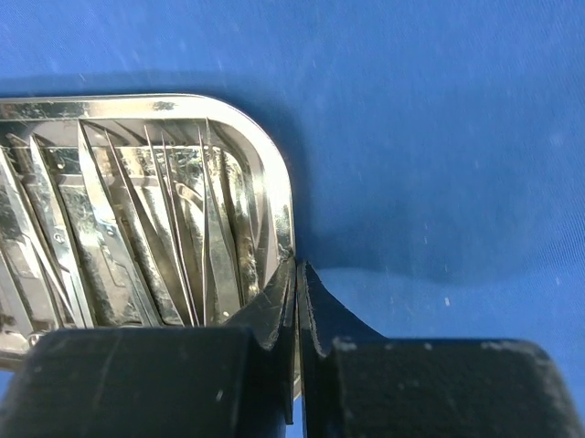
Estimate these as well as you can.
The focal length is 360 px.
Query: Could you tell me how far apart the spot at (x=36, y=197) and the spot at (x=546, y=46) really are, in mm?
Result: 203
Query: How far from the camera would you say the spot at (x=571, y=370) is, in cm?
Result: 15.5
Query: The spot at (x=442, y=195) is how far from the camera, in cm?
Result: 12.9
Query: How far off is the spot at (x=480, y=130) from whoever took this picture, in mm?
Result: 116
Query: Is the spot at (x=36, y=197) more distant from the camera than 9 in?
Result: no
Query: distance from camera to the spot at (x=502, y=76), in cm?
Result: 10.7
